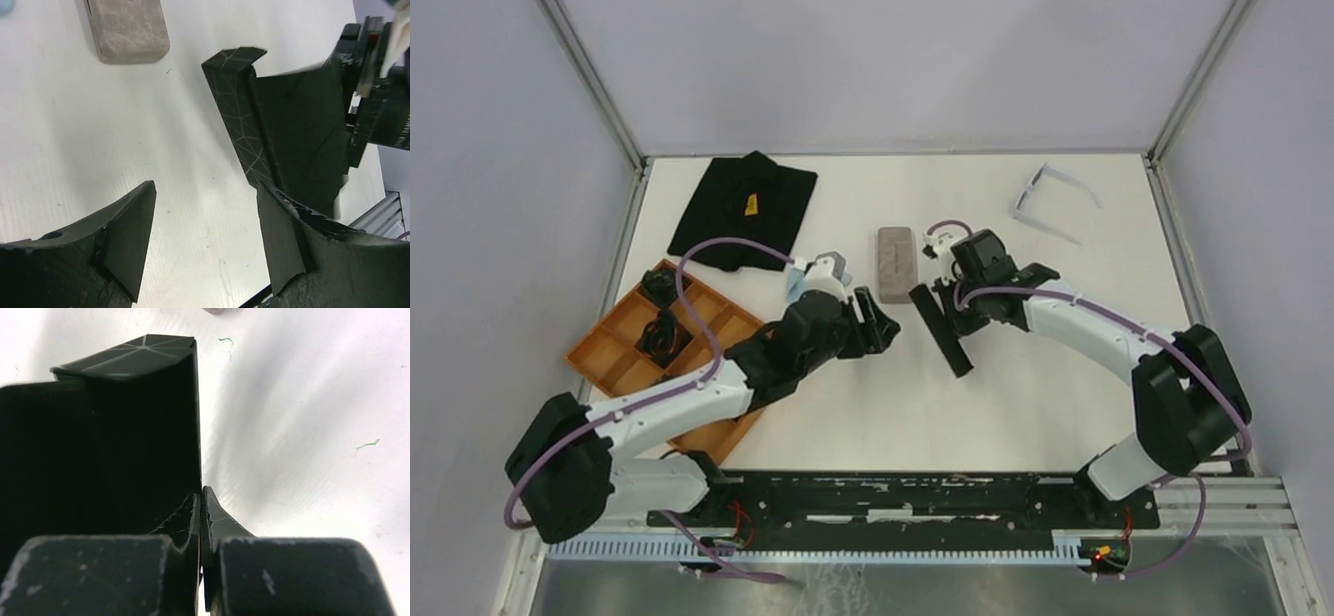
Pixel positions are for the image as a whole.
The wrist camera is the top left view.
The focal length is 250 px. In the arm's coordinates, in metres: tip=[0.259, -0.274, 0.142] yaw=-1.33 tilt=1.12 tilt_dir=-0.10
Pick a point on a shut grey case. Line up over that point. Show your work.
Shut grey case: pixel (127, 29)
Where the gripper would land: (135, 186)
Offset right in the picture: about -0.025 m
Offset up in the picture: about 0.142 m
Picture right, in the arm's axes = (cos(yaw), sin(yaw)) = (cos(-1.33), sin(-1.33)) = (0.238, -0.971)
Picture up, in the arm's axes = (-sin(yaw), cos(yaw)) = (0.971, 0.238)
Move = offset right * picture right + offset up * picture up = -0.025 * (0.238, -0.971) + 0.142 * (0.971, 0.238) = (0.132, 0.058) m
New position = tip + move = (0.259, -0.274) + (0.132, 0.058) = (0.391, -0.216) m
Distance to move = sqrt(0.132^2 + 0.058^2) = 0.144 m
Lined up before the move (within 0.02 m)? 0.144 >= 0.02, so no
